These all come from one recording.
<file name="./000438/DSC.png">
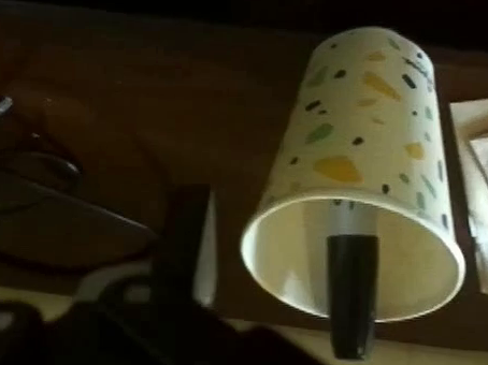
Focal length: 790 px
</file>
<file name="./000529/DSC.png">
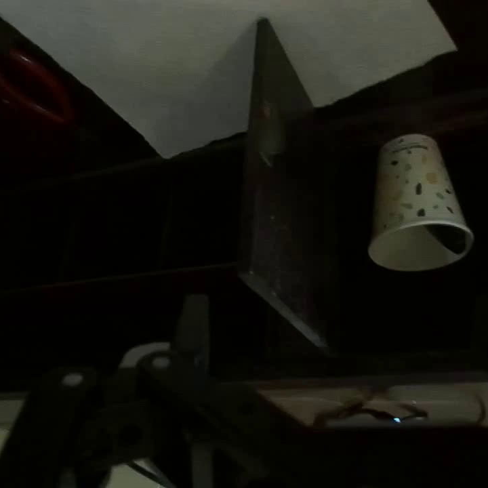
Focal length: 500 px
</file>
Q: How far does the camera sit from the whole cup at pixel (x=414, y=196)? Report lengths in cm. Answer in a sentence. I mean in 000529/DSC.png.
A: The camera sees the whole cup at pixel (x=414, y=196) at a depth of 43.0cm.
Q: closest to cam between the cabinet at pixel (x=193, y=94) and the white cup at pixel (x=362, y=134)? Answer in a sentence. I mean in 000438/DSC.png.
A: Of the cabinet at pixel (x=193, y=94) and the white cup at pixel (x=362, y=134), the camera is closer to the white cup.
